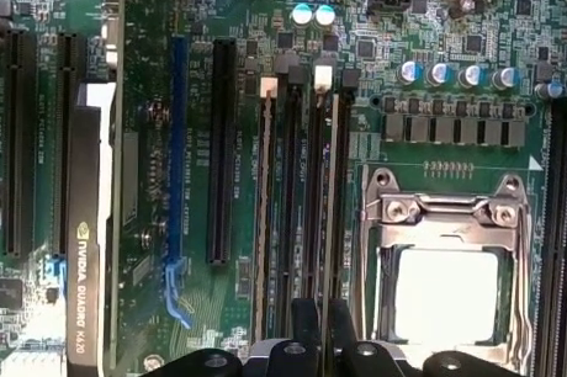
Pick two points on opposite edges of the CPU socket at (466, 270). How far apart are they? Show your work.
Actual size ≈ 7.3 cm
Opposite edges: (359, 265), (530, 274)
Size in pixels = √((530 - 359)² + (274 - 265)²) = 171 px
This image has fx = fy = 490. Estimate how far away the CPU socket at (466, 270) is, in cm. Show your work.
Distance from the camera = focal length × actual size / size in pixels = 490 × 7.3 / 171 = 20.9 cm
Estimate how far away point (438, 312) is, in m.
0.202
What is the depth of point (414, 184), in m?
0.206
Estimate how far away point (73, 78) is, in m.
0.189
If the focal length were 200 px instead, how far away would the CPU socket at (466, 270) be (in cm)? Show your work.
Distance from the camera = focal length × actual size / size in pixels = 200 × 7.3 / 171 = 8.5 cm
